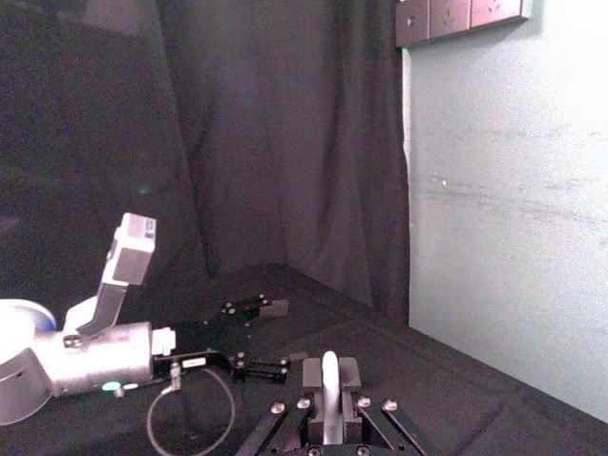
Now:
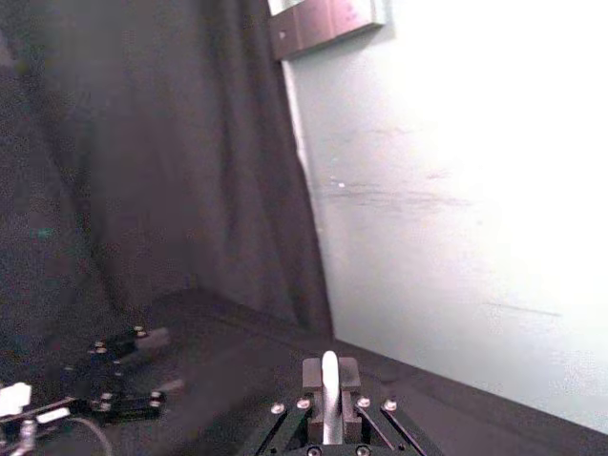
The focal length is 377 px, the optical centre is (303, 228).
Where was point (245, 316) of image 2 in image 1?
[336, 299]
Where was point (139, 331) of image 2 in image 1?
[263, 299]
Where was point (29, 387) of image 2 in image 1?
[173, 333]
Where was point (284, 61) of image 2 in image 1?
[405, 49]
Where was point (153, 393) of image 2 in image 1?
[282, 360]
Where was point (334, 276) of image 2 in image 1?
[418, 273]
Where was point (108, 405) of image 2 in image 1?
[242, 364]
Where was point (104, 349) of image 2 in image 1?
[234, 311]
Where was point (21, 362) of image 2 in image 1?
[129, 305]
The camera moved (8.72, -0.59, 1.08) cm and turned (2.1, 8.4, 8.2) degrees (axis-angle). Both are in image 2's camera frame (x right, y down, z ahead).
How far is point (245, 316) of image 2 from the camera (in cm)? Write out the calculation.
Same point in image 1: (336, 299)
Lens distortion: small
Without the rotation = (336, 299) rotated by (-2.1, -8.4, -8.2) degrees = (292, 312)
Disparity in x = 292 - 245 = 47 px
Pixels from centre = 292 - 303 = -11 px
Depth = (focal length × move right - pixels from centre × move ahead) / disparity = (377 × 8.72 - (-11) × 1.08) / 47 = (3287.44 - (-11.88)) / 47 = 3299.32 / 47 = 70.2 cm
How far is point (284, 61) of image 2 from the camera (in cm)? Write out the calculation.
Same point in image 1: (405, 49)
Lens distortion: small
Without the rotation = (405, 49) rotated by (-2.1, -8.4, -8.2) degrees = (322, 61)
Disparity in x = 322 - 284 = 38 px
Pixels from centre = 322 - 303 = 19 px
Depth = (focal length × move right - pixels from centre × move ahead) / disparity = (377 × 8.72 - 19 × 1.08) / 38 = (3287.44 - 20.52) / 38 = 3266.92 / 38 = 86.0 cm
